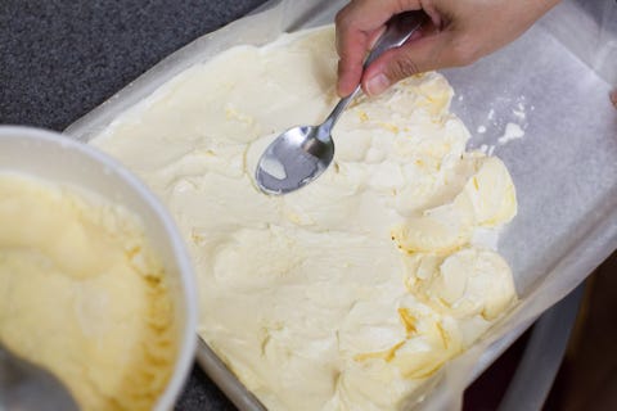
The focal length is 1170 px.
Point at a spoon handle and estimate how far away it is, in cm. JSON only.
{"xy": [382, 45], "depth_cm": 65.4}
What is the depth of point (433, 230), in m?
0.631
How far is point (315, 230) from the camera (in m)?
0.621
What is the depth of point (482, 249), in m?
0.641
